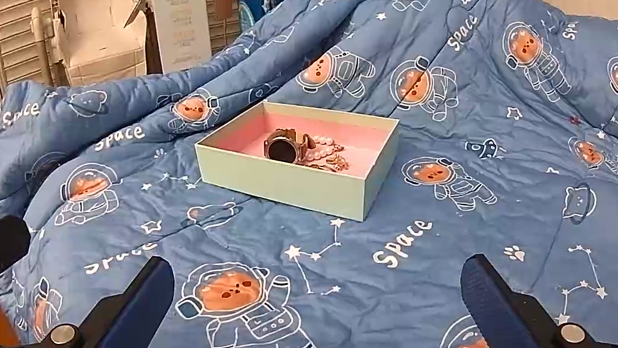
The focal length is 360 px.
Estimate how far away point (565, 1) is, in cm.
102.2
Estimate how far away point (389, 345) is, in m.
0.214
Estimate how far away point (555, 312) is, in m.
0.217
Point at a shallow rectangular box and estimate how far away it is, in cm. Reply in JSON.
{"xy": [230, 155], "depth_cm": 37.2}
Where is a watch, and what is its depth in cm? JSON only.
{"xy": [285, 148], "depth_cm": 42.3}
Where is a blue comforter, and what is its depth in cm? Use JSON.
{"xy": [609, 160], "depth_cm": 39.7}
